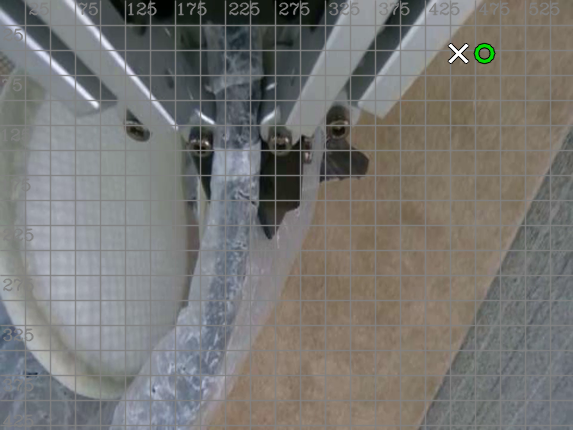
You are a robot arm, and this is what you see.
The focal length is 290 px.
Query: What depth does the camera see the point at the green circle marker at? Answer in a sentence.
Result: The scene depth at the point at the green circle marker is 0.369 meters.
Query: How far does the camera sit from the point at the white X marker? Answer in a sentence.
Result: From where the picture was taken, the point at the white X marker is about 0.373 meters away.
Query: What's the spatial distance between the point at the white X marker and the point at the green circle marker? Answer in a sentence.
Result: The segment joining the point at the white X marker and the point at the green circle marker has a length of 0.032 meters.
